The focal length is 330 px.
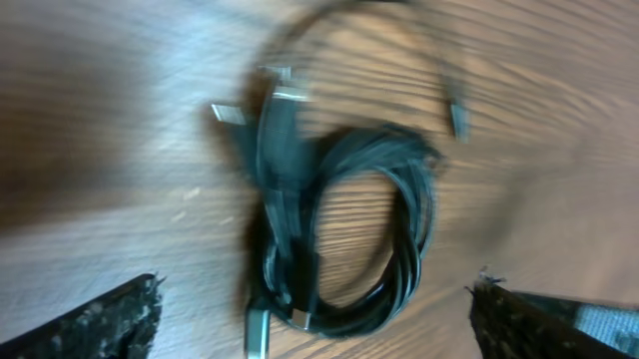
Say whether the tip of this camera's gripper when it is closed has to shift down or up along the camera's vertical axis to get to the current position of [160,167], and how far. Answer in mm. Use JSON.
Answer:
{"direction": "up", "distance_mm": 39}

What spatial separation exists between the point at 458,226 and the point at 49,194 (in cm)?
23.7

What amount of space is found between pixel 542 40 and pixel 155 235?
0.954 feet

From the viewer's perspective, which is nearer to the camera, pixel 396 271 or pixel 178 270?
pixel 178 270

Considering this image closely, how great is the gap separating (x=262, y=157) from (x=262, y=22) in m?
0.06

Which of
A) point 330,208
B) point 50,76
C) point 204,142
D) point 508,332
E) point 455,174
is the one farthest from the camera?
point 455,174

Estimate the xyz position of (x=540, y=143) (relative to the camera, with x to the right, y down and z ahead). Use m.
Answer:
(0.191, -0.032, 0.279)

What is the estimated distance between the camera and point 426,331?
9.88 inches

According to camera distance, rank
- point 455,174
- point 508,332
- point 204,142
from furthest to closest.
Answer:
1. point 455,174
2. point 204,142
3. point 508,332

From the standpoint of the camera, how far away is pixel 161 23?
4.41 inches

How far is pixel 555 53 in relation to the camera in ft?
0.85

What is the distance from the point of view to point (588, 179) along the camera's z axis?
361mm

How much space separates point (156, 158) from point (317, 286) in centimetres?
9.2

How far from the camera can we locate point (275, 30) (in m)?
0.13

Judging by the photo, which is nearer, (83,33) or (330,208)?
(83,33)

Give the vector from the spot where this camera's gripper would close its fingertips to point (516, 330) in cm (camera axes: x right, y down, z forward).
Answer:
(4.7, 0.1, -2.1)

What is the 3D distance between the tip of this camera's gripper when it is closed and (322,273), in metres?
0.09

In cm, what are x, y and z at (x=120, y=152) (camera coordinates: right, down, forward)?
(-7.1, -1.0, 11.4)

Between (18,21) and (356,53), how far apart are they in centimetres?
12.4

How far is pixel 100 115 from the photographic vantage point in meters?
0.11

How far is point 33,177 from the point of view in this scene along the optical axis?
0.338ft

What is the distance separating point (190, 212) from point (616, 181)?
51.7cm

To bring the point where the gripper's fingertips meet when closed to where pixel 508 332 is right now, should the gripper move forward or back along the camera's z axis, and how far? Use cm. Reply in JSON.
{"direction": "back", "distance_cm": 1.7}

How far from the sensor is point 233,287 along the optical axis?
0.15 meters

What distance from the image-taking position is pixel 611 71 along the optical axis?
12.80 inches

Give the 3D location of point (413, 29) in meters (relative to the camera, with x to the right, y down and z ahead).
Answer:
(0.050, -0.081, 0.174)

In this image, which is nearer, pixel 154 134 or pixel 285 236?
pixel 154 134
